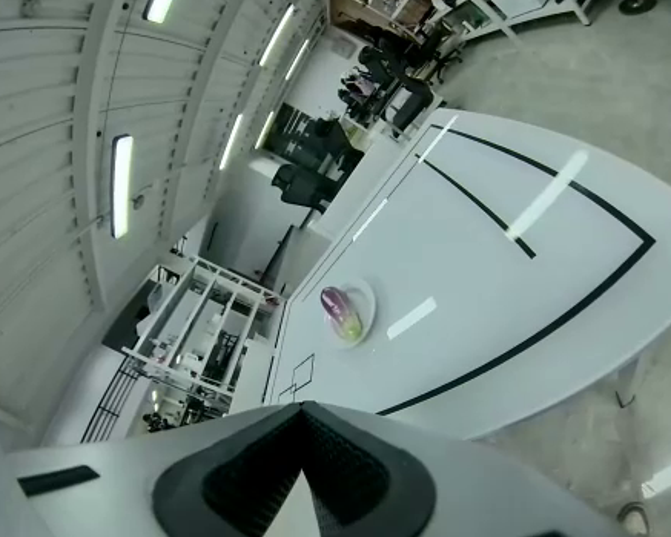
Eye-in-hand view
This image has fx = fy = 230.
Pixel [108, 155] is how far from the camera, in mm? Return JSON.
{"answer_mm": 1527}
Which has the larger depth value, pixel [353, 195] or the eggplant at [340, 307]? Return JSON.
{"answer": "pixel [353, 195]"}
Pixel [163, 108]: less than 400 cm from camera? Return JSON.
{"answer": true}
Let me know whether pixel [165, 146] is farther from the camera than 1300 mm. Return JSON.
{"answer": true}
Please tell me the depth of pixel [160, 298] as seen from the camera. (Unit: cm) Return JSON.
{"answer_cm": 274.9}
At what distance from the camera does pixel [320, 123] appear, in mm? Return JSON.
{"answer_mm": 2649}
